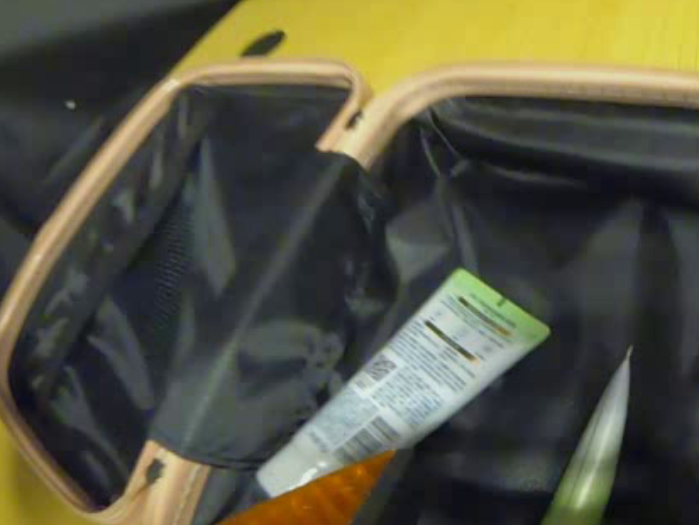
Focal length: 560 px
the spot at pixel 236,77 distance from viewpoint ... 36.6 centimetres.
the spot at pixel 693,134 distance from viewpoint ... 19.3 centimetres.
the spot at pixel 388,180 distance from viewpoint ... 28.0 centimetres.
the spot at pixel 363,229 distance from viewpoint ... 26.7 centimetres.
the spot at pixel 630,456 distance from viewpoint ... 17.9 centimetres.
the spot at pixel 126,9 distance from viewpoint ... 55.1 centimetres.
